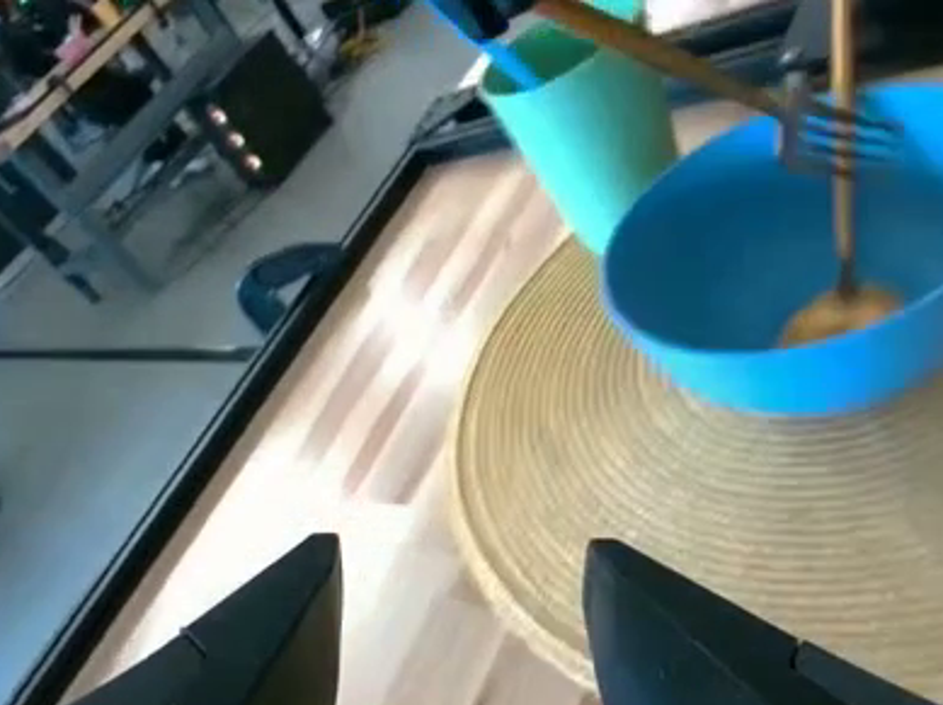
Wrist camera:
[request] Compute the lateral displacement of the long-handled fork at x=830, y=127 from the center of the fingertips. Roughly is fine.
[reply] 16 centimeters to the right.
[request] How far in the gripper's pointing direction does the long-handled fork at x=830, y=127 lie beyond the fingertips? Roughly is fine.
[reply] 23 centimeters.
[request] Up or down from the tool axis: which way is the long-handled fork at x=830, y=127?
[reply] Up.
